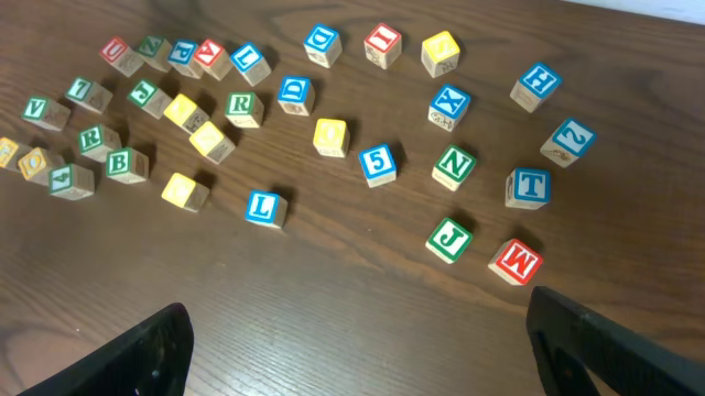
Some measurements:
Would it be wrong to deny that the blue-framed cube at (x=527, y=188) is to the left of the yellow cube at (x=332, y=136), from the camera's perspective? no
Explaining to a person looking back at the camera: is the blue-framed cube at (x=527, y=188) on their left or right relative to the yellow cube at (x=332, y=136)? left
